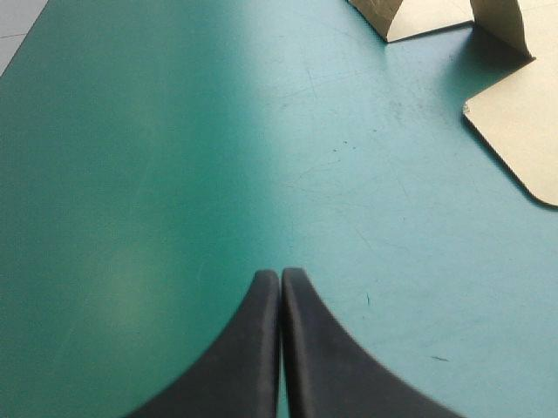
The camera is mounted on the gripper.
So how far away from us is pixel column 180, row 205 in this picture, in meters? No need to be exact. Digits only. 0.34
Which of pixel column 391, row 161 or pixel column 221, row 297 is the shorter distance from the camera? pixel column 221, row 297
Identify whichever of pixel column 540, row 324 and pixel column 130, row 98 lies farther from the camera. pixel column 130, row 98
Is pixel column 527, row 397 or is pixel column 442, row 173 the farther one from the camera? pixel column 442, row 173
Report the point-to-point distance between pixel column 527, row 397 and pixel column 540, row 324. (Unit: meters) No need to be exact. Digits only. 0.05
